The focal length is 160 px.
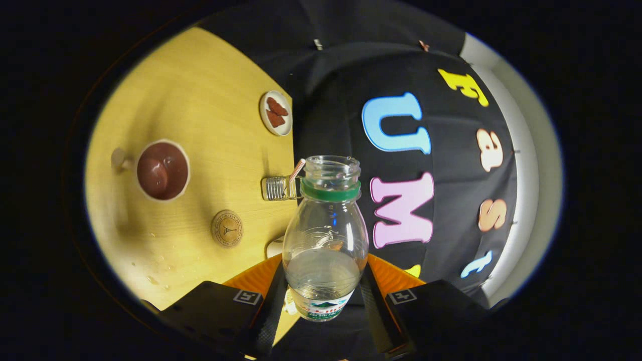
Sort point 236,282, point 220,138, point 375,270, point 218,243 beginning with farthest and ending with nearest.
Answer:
point 220,138 → point 218,243 → point 375,270 → point 236,282

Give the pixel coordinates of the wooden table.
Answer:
[200, 90]

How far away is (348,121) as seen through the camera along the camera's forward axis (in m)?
0.678

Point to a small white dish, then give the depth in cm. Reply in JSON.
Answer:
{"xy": [276, 113], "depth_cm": 57.0}

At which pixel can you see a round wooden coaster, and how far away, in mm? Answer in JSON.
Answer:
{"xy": [226, 228], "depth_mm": 320}

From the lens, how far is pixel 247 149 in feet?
1.481

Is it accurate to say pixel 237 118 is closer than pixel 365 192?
Yes

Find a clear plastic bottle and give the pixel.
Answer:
(325, 235)

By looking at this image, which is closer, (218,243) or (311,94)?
(218,243)

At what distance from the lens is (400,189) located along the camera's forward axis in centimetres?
64.0

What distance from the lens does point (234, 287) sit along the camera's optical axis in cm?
7.3

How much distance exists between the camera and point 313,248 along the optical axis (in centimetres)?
9.3

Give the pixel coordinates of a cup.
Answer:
(163,170)

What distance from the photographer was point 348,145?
680 millimetres

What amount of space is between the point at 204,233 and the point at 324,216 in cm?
30.7

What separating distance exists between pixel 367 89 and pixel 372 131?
0.862 ft

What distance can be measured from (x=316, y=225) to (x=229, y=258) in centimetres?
34.7

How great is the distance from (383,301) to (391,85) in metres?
0.899

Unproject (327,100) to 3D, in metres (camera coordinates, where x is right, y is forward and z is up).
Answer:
(0.010, 0.699, 0.488)

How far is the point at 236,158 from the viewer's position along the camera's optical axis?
40.2 centimetres

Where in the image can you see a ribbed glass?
(278,188)

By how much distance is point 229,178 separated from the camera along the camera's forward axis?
1.209ft

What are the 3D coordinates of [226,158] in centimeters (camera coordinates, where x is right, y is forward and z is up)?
(-25.3, 36.1, 8.5)
